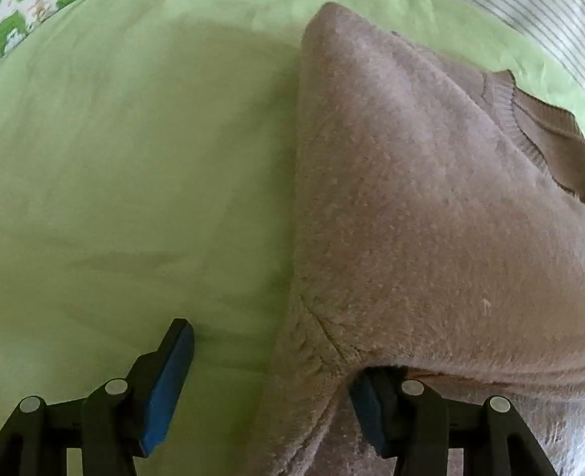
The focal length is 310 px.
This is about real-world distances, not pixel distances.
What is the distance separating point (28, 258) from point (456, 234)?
0.632 ft

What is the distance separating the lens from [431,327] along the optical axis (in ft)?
0.30

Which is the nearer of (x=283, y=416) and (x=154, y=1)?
(x=283, y=416)

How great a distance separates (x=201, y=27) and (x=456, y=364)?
0.23m

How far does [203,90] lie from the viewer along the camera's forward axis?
6.05 inches

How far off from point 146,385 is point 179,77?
159 millimetres

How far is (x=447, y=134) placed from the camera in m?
0.14

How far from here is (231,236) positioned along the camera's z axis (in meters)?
0.13

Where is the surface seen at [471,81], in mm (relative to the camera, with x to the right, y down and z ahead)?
(141, -121, 192)

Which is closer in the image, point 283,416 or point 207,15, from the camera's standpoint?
point 283,416

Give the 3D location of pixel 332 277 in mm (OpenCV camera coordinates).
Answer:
(13, 12, 98)

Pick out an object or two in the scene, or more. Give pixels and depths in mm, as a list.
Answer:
- fuzzy dusty-pink knitted sweater (449, 209): 116 mm
- light green sheet (68, 183): 128 mm

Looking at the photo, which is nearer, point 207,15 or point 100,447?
point 100,447

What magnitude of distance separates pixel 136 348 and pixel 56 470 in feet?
0.22

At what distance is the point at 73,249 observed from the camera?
11.8cm

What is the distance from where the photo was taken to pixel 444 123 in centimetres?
14.1

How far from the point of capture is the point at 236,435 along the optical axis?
0.345 ft

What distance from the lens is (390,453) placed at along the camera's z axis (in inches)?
2.41
